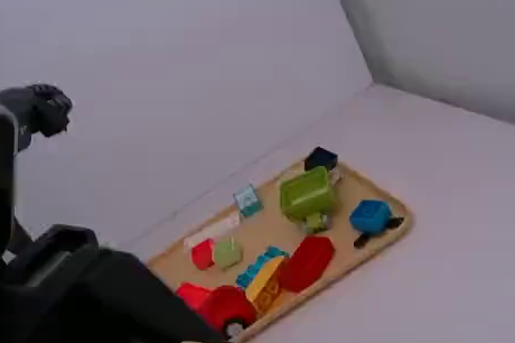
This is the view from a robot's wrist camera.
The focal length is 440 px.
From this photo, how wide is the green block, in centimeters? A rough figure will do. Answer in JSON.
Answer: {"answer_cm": 4}
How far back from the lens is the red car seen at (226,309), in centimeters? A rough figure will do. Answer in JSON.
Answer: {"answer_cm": 45}
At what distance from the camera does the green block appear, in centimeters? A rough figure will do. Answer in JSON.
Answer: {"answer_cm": 57}
